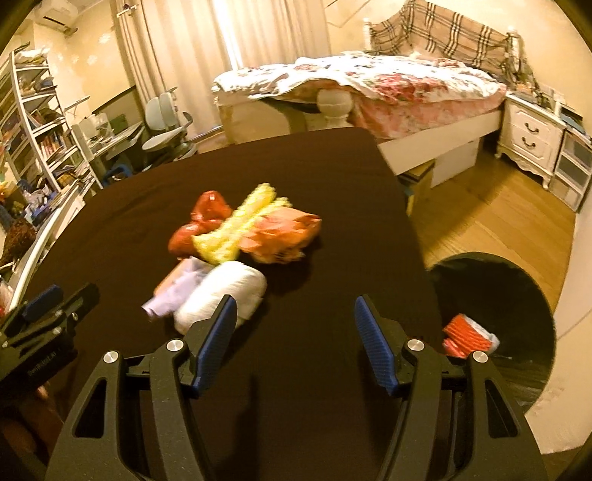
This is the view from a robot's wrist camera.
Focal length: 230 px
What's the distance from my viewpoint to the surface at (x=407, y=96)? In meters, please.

Approximately 0.601 m.

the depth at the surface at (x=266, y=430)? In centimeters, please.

Approximately 10.4 cm.

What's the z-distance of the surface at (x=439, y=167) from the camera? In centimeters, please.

Approximately 101.4 cm.

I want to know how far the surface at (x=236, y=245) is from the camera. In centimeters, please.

Approximately 17.9 cm.

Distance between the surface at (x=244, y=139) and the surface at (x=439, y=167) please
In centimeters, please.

Approximately 136.5 cm.

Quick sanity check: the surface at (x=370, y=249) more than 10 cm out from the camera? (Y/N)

Y.

